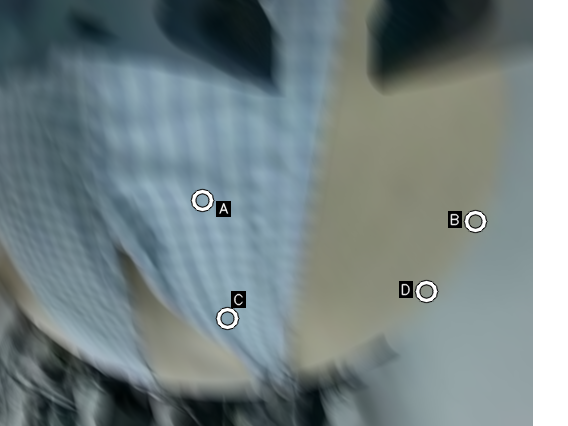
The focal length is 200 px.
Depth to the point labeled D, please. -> approximately 30.6cm
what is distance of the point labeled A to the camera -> approximately 16.6cm
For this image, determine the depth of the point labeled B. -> approximately 21.2cm
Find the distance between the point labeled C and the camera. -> approximately 26.5cm
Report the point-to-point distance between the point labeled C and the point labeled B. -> approximately 39.6cm
